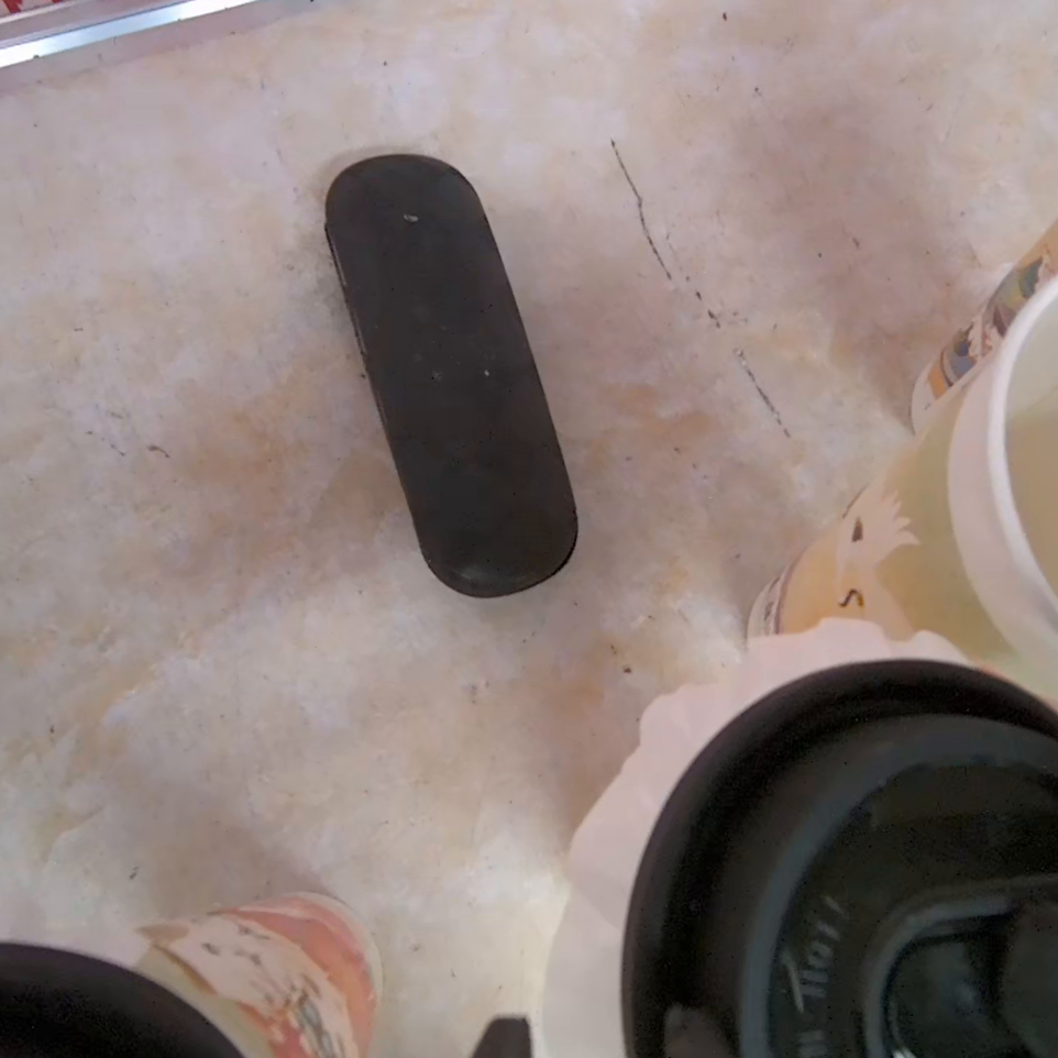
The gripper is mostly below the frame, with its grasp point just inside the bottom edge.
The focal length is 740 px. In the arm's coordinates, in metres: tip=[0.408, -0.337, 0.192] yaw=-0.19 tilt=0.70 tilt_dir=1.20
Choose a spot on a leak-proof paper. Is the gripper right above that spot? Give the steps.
Leak-proof paper: at (614, 808)
Spot straight below the gripper: (585, 1035)
Error right in the picture: about 0.006 m
Error up in the picture: about 0.029 m
Picture right, in the arm's axes = (cos(yaw), sin(yaw)) = (cos(-0.19), sin(-0.19)) = (0.982, -0.189)
Picture up, in the arm's axes = (-sin(yaw), cos(yaw)) = (0.189, 0.982)
Move = error right * picture right + error up * picture up = 0.006 * (0.982, -0.189) + 0.029 * (0.189, 0.982) = (0.011, 0.027) m
Goal = tip + move = (0.408, -0.337) + (0.011, 0.027) = (0.419, -0.310) m
Length of the move = sqrt(0.011^2 + 0.027^2) = 0.029 m
Lined up (within 0.02 m)? 0.029 >= 0.02, so no
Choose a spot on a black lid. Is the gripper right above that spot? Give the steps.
Black lid: at (896, 923)
Spot straight below the gripper: (585, 1035)
Error right in the picture: about 0.037 m
Error up in the picture: about 0.015 m
Picture right, in the arm's axes = (cos(yaw), sin(yaw)) = (cos(-0.19), sin(-0.19)) = (0.982, -0.189)
Picture up, in the arm's axes = (-sin(yaw), cos(yaw)) = (0.189, 0.982)
Move = error right * picture right + error up * picture up = 0.037 * (0.982, -0.189) + 0.015 * (0.189, 0.982) = (0.039, 0.008) m
Goal = tip + move = (0.408, -0.337) + (0.039, 0.008) = (0.447, -0.329) m
Length of the move = sqrt(0.039^2 + 0.008^2) = 0.040 m
Lined up (within 0.02 m)? 0.040 >= 0.02, so no
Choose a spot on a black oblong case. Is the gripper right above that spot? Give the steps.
Black oblong case: at (447, 373)
Spot straight below the gripper: (585, 1035)
Error right in the picture: about -0.031 m
Error up in the picture: about 0.170 m
Picture right, in the arm's axes = (cos(yaw), sin(yaw)) = (cos(-0.19), sin(-0.19)) = (0.982, -0.189)
Picture up, in the arm's axes = (-sin(yaw), cos(yaw)) = (0.189, 0.982)
Move = error right * picture right + error up * picture up = -0.031 * (0.982, -0.189) + 0.170 * (0.189, 0.982) = (0.002, 0.173) m
Goal = tip + move = (0.408, -0.337) + (0.002, 0.173) = (0.410, -0.164) m
Length of the move = sqrt(0.002^2 + 0.173^2) = 0.173 m
Lined up (within 0.02 m)? 0.173 >= 0.02, so no
